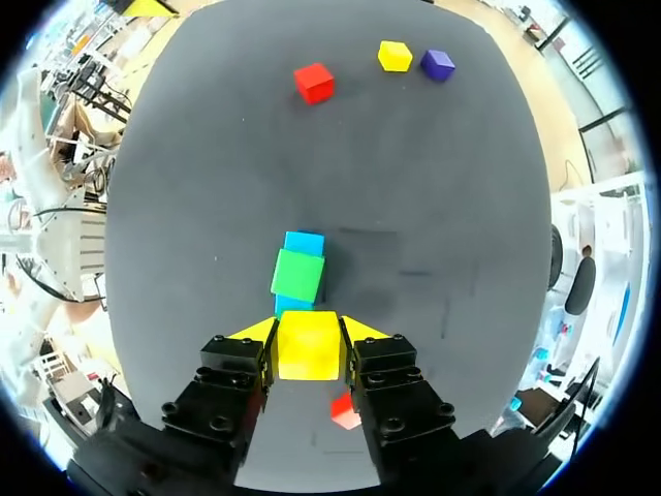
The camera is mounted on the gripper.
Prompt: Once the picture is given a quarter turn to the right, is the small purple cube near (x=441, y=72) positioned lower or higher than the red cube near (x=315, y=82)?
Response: lower

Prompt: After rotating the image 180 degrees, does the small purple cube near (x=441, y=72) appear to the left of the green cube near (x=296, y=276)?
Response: yes

